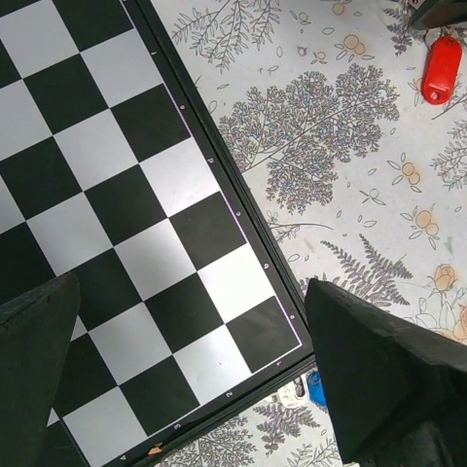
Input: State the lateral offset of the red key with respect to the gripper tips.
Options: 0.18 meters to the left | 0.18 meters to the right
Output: 0.18 meters to the right
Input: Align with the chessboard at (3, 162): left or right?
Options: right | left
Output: left
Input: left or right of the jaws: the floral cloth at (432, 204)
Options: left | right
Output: right
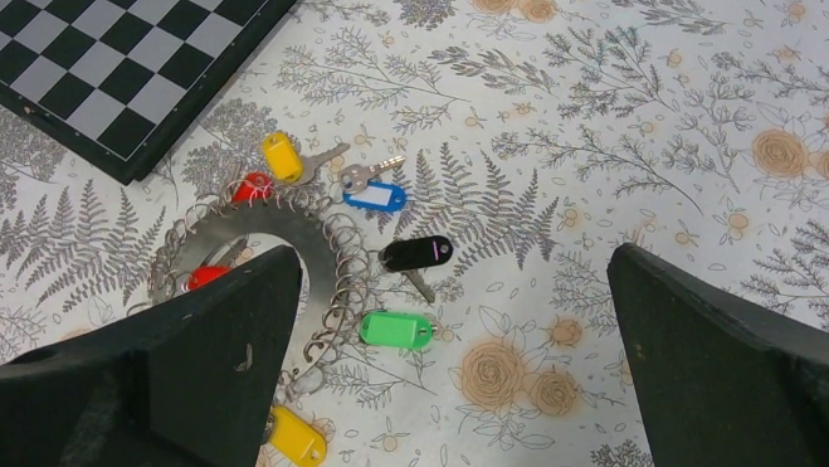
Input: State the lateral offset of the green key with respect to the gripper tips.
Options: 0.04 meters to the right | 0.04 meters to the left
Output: 0.04 meters to the left
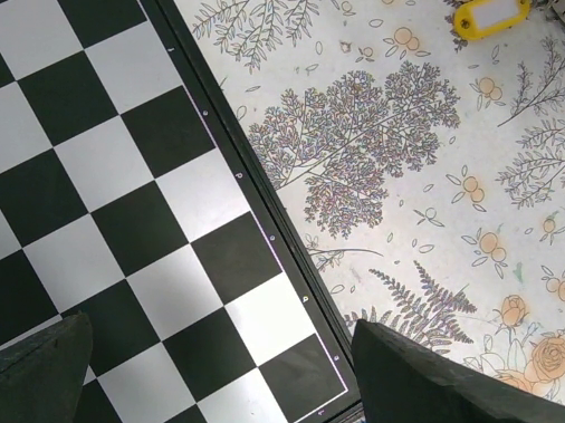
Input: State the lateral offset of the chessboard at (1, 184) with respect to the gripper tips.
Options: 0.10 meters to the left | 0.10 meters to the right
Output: 0.10 meters to the left
